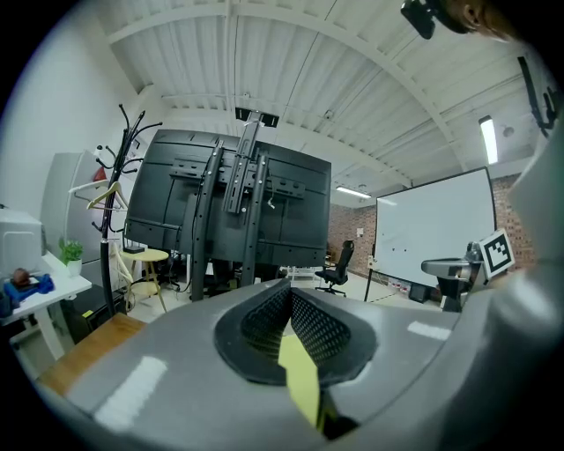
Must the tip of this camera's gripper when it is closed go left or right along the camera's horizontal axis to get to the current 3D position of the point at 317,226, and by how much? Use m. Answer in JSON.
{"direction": "right", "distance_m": 0.178}

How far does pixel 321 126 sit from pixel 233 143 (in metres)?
1.80

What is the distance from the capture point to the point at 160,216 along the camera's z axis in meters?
0.51

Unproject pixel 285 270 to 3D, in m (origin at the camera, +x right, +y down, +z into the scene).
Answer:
(0.013, 0.678, 1.799)

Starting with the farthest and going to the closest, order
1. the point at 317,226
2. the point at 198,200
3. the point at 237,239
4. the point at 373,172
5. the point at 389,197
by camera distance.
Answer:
1. the point at 373,172
2. the point at 389,197
3. the point at 317,226
4. the point at 237,239
5. the point at 198,200

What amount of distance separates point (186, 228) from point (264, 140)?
239.5 cm

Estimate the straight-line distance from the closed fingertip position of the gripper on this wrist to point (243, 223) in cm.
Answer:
53.3

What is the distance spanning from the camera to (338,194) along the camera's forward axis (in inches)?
161.36

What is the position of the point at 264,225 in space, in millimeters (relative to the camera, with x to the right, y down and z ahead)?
(-101, 12, 659)

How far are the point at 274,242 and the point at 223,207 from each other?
0.30m

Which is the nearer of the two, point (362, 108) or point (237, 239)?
point (237, 239)

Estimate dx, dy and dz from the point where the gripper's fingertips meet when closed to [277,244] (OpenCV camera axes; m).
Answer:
(-0.047, 0.055, 0.542)

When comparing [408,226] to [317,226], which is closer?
[317,226]

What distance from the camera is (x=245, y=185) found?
1.855 feet

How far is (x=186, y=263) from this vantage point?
1.98 metres

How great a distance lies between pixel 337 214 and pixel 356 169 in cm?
279.2

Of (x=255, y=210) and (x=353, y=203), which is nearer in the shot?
(x=255, y=210)

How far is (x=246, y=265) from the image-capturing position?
50.0cm

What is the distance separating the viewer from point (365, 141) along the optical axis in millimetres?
1894

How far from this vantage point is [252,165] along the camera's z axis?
0.58 meters

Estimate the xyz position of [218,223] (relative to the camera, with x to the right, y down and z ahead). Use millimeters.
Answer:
(-302, 3, 571)

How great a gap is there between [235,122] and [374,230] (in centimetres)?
446.0

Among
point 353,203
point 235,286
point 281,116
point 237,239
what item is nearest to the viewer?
point 237,239

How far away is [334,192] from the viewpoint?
4.04 meters

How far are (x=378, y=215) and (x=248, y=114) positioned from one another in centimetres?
159.8

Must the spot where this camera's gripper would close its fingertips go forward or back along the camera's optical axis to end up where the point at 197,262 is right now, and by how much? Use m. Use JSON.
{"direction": "forward", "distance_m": 0.336}

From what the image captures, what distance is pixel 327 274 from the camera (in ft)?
7.34
